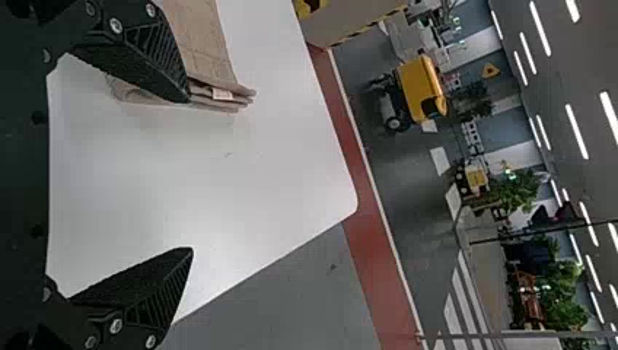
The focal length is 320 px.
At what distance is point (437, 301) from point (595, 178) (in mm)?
5370

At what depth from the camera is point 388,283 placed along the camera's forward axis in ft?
9.419

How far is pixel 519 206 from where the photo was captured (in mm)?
7752

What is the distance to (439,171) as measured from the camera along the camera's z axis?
6.492 meters

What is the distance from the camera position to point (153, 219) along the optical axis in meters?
0.277

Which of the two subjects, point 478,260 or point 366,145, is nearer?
point 366,145

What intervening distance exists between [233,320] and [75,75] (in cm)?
137.2

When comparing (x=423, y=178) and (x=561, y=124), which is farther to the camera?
(x=561, y=124)

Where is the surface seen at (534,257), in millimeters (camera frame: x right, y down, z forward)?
(7440, 2826, 10584)

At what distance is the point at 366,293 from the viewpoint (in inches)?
98.63

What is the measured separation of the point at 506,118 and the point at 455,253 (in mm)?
9462

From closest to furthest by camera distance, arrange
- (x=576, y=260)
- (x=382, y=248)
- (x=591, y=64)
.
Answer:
(x=382, y=248) < (x=591, y=64) < (x=576, y=260)

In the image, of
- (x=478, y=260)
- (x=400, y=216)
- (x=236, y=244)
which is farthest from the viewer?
(x=478, y=260)

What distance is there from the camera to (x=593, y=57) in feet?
15.615

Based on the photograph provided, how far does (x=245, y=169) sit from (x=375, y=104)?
3.911m

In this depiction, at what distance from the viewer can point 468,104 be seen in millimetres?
12434

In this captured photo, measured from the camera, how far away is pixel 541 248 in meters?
10.499

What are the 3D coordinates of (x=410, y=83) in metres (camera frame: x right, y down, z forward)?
(1.188, -1.106, 3.886)

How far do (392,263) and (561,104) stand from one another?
6.587 meters

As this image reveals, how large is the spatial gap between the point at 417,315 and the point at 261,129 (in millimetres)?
3294

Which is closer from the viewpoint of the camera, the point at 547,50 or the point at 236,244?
the point at 236,244

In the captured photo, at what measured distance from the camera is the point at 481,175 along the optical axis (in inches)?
313.12

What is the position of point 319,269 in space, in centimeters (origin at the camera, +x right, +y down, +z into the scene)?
(4.0, 62.0, 205.7)
